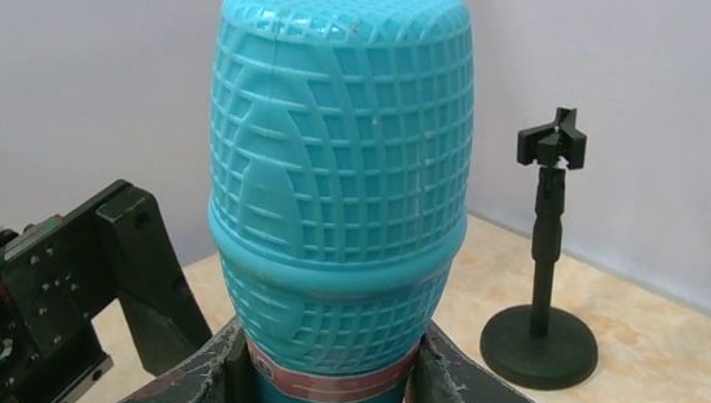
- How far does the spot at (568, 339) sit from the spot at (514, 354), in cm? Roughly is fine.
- about 6 centimetres
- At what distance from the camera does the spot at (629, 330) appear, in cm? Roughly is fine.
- about 55 centimetres
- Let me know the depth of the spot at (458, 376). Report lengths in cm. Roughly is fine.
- about 9 centimetres
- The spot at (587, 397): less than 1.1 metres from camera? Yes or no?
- yes
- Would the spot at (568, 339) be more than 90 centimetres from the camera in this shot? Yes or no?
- no
